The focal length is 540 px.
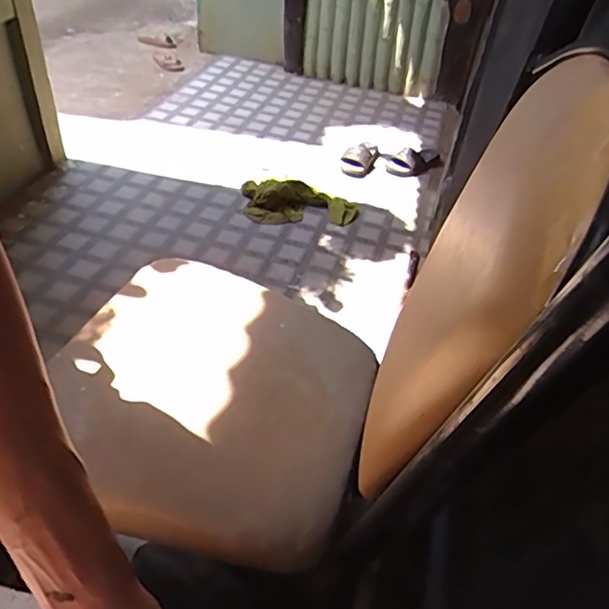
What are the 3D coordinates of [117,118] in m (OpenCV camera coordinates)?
(-0.750, -0.747, 2.168)

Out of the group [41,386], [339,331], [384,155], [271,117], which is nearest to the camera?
[41,386]

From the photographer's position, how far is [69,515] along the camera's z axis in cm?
31.2

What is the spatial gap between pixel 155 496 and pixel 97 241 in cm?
119.6

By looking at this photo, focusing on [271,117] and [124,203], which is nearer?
[124,203]

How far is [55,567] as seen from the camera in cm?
30.9

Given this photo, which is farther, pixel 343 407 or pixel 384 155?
pixel 384 155

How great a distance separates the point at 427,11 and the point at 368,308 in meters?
1.443

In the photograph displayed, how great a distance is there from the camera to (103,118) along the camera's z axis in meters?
2.167

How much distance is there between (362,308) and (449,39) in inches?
56.11

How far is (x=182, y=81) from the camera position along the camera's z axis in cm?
250.6

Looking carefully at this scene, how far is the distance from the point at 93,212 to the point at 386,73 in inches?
61.32

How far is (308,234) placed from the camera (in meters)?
1.726

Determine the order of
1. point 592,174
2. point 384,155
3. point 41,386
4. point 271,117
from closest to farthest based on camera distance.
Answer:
1. point 592,174
2. point 41,386
3. point 384,155
4. point 271,117

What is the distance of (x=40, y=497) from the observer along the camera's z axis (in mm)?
307

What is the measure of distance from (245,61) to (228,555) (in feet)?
8.296

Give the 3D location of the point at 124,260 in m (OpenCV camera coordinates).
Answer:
(-0.505, -0.122, 1.512)

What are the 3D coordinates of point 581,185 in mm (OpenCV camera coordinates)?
(135, -58, 263)

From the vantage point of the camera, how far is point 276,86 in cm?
253.6

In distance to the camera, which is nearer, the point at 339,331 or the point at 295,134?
the point at 339,331

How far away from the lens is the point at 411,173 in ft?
6.711

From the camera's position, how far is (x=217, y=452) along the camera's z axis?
528 mm

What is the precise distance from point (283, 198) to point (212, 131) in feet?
2.011
